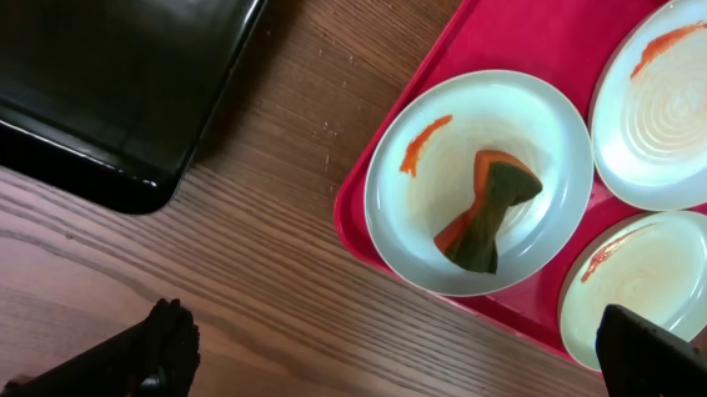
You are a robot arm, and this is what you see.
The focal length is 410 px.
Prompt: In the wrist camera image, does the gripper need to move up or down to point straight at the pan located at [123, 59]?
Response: up

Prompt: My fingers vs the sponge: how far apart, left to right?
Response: 69mm to the right

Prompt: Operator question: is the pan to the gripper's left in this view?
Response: yes

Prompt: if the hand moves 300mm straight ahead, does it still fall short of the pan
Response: no

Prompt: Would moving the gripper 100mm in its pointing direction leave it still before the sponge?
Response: yes

